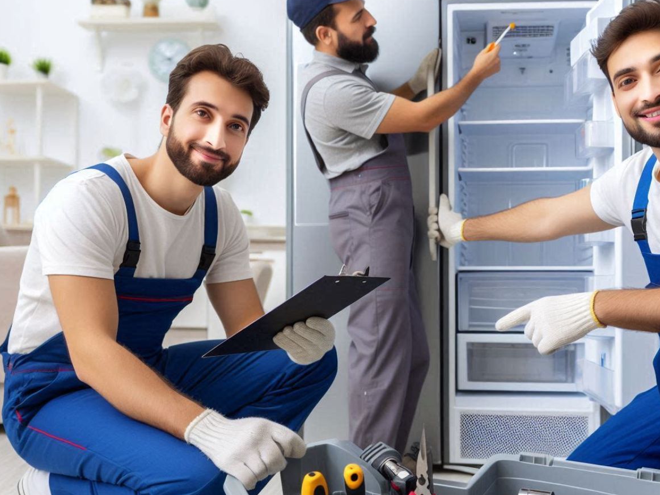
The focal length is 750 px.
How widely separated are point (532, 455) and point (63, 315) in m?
0.86

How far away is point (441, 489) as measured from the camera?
42.9 inches

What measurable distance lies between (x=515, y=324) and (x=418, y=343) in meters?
0.93

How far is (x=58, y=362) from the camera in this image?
5.03 feet

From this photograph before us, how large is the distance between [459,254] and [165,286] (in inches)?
51.9

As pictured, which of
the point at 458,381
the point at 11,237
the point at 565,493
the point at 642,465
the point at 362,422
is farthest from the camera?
the point at 11,237

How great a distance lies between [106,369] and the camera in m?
1.36

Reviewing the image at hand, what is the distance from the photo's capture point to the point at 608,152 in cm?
230

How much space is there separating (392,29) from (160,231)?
49.3 inches

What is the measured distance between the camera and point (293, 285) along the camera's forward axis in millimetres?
2517

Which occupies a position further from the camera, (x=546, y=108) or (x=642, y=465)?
(x=546, y=108)

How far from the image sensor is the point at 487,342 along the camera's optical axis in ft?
8.55

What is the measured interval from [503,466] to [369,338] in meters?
1.04

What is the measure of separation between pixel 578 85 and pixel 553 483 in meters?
1.54

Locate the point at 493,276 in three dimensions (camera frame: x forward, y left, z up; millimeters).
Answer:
(2706, -599, -108)

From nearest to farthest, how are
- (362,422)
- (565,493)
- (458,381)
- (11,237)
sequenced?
(565,493) < (362,422) < (458,381) < (11,237)

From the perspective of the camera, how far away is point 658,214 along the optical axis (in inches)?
56.8

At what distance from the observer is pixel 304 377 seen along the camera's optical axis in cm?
163

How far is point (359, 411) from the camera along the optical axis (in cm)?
218

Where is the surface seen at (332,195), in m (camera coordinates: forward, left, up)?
(2.34, -0.01, 0.16)

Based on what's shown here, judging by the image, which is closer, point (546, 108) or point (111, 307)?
point (111, 307)

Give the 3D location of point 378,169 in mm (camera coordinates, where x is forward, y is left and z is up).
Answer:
(2206, -144, 229)

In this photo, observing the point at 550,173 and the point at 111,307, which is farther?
the point at 550,173
